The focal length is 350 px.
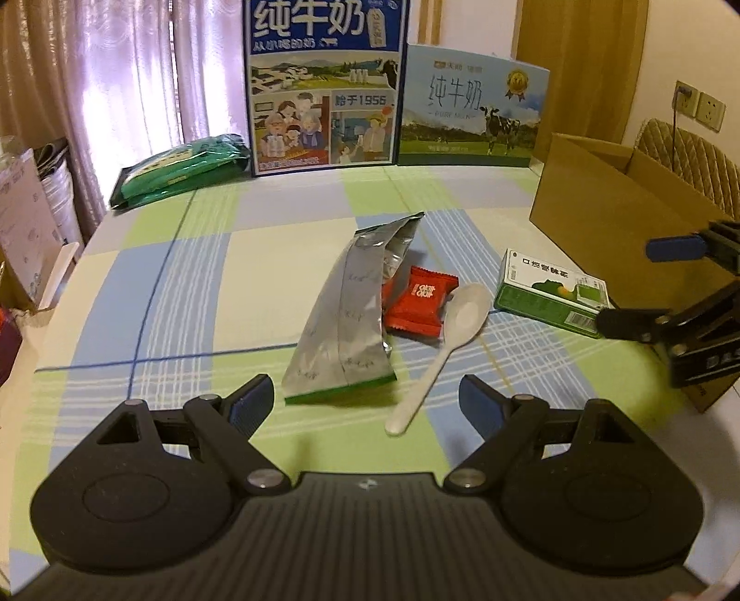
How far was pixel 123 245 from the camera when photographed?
1.113 feet

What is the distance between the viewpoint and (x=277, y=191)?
439mm

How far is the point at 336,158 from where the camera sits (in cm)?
48.7

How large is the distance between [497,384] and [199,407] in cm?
21.5

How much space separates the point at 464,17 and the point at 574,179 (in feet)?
2.15

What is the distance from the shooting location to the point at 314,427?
21.2 cm

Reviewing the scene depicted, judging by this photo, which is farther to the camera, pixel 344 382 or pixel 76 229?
pixel 76 229

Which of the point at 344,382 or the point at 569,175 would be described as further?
the point at 569,175

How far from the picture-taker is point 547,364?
0.835ft

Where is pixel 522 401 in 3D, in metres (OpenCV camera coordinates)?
(0.047, 0.032, 0.094)

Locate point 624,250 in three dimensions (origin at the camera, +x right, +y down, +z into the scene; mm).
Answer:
(264, -47, 283)

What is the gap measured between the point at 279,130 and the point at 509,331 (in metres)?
0.39

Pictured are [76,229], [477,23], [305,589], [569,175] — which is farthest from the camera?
[76,229]

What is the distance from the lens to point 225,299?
0.951 ft

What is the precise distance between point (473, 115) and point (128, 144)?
130.2cm

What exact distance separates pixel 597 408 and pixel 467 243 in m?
0.31

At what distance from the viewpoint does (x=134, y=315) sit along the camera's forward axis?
0.27 meters

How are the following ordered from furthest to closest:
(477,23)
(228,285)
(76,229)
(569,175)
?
1. (76,229)
2. (477,23)
3. (569,175)
4. (228,285)

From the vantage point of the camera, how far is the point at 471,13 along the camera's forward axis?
61.0cm

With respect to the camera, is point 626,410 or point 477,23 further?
point 477,23

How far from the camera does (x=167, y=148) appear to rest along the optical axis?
43.90 inches

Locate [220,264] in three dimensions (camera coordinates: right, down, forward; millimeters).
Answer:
(-149, -32, 325)

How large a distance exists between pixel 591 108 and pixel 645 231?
67.8cm
